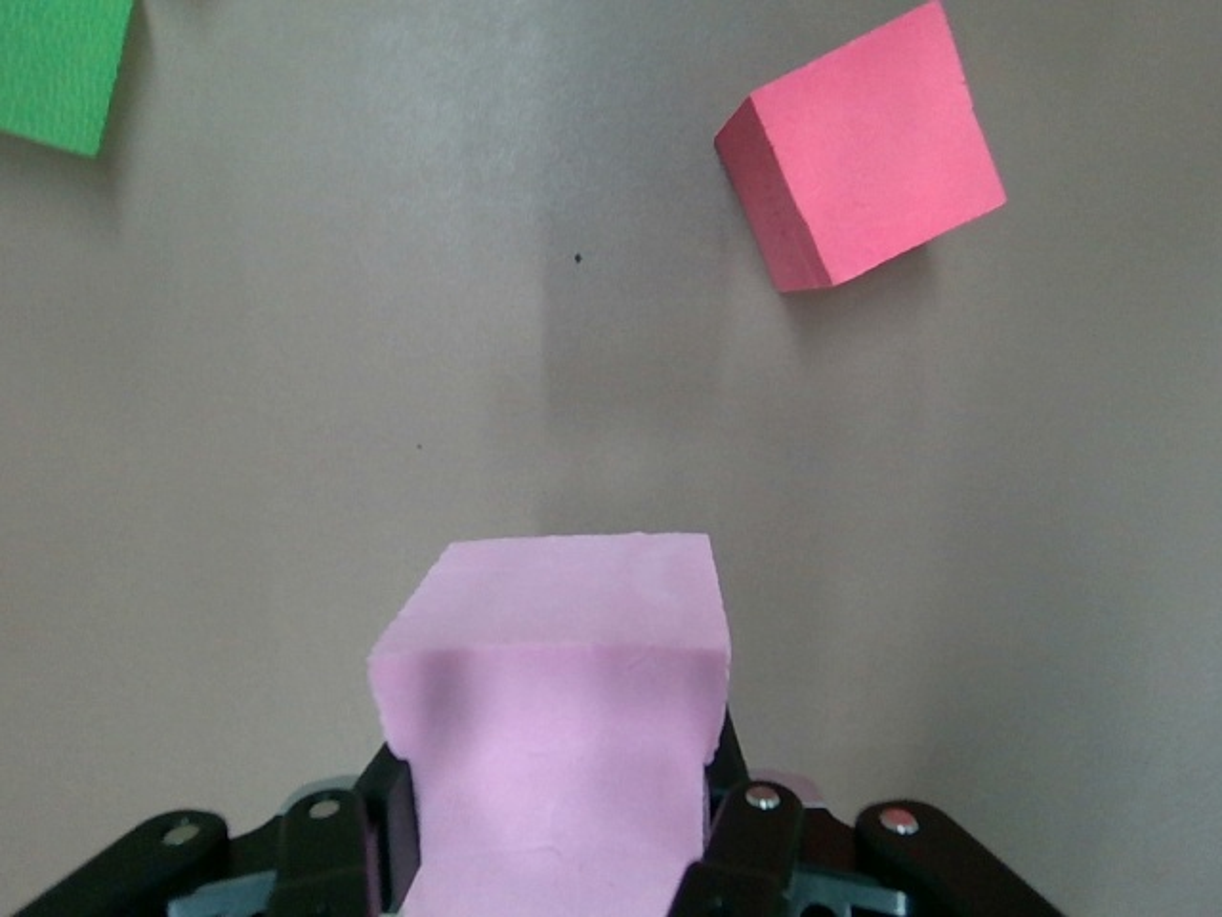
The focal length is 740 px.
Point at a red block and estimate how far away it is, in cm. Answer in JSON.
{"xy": [860, 172], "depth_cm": 21.5}
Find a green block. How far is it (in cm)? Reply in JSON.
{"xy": [58, 65], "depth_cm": 22.8}
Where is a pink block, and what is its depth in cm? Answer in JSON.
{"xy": [556, 709], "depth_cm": 12.8}
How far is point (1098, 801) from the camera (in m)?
0.334
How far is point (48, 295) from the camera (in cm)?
26.5
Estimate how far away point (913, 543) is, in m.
0.303
